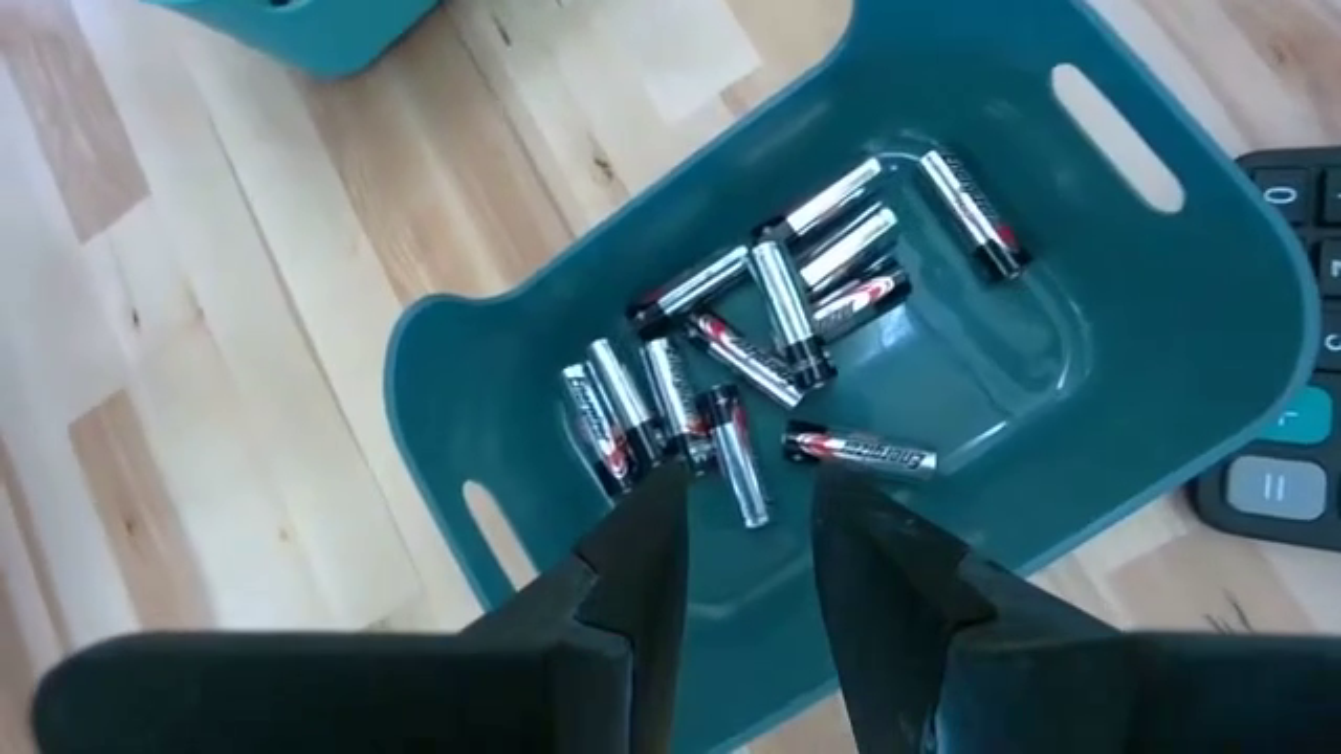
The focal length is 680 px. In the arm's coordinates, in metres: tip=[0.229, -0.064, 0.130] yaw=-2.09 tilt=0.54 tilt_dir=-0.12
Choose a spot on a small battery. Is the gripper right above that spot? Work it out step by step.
Small battery: at (719, 401)
Where the gripper would land: (800, 492)
Gap right in the image: about -0.026 m
Gap up in the image: about 0.031 m
Image right, in the arm's axes = (cos(yaw), sin(yaw)) = (cos(-2.09), sin(-2.09)) = (-0.496, -0.868)
Image up, in the arm's axes = (-sin(yaw), cos(yaw)) = (0.868, -0.496)
Move = gap right * image right + gap up * image up = -0.026 * (-0.496, -0.868) + 0.031 * (0.868, -0.496) = (0.040, 0.007) m
New position = tip + move = (0.229, -0.064) + (0.040, 0.007) = (0.269, -0.057) m
Distance to move = sqrt(0.040^2 + 0.007^2) = 0.041 m
Lined up (within 0.02 m)? 0.041 >= 0.02, so no
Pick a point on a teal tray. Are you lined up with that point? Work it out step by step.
Teal tray: at (1082, 378)
Where the gripper would land: (800, 492)
Gap right in the image: about 0.090 m
Gap up in the image: about 0.038 m
Image right, in the arm's axes = (cos(yaw), sin(yaw)) = (cos(-2.09), sin(-2.09)) = (-0.496, -0.868)
Image up, in the arm's axes = (-sin(yaw), cos(yaw)) = (0.868, -0.496)
Move = gap right * image right + gap up * image up = 0.090 * (-0.496, -0.868) + 0.038 * (0.868, -0.496) = (-0.012, -0.097) m
New position = tip + move = (0.229, -0.064) + (-0.012, -0.097) = (0.217, -0.161) m
Distance to move = sqrt((-0.012)^2 + (-0.097)^2) = 0.098 m
Lined up (within 0.02 m)? 0.098 >= 0.02, so no
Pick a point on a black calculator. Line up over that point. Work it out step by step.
Black calculator: at (1268, 493)
Where the gripper would land: (800, 492)
Gap right in the image: about 0.134 m
Gap up in the image: about 0.002 m
Image right, in the arm's axes = (cos(yaw), sin(yaw)) = (cos(-2.09), sin(-2.09)) = (-0.496, -0.868)
Image up, in the arm's axes = (-sin(yaw), cos(yaw)) = (0.868, -0.496)
Move = gap right * image right + gap up * image up = 0.134 * (-0.496, -0.868) + 0.002 * (0.868, -0.496) = (-0.065, -0.117) m
New position = tip + move = (0.229, -0.064) + (-0.065, -0.117) = (0.164, -0.181) m
Distance to move = sqrt((-0.065)^2 + (-0.117)^2) = 0.134 m
Lined up already (within 0.02 m)? 0.134 >= 0.02, so no
